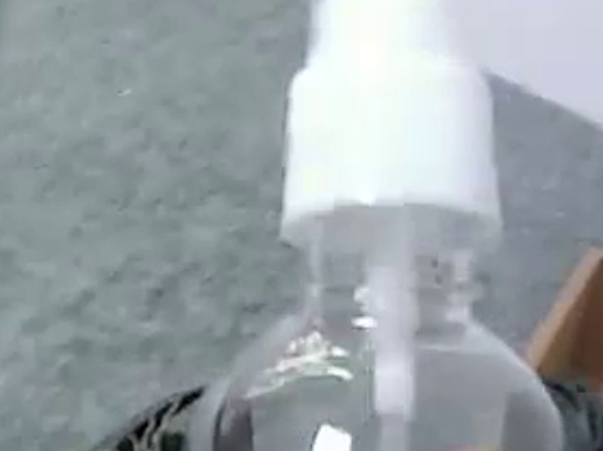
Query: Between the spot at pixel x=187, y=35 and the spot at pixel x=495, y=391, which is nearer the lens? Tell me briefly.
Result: the spot at pixel x=495, y=391
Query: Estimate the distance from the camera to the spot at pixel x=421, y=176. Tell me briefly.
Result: Approximately 9.6 centimeters.
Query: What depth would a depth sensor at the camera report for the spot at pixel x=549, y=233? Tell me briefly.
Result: About 39.4 centimeters.
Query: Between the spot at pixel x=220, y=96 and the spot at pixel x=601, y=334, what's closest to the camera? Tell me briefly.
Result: The spot at pixel x=601, y=334, by the look of it.
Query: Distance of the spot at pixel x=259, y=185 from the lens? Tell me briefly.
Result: The spot at pixel x=259, y=185 sits about 39.1 centimeters away.
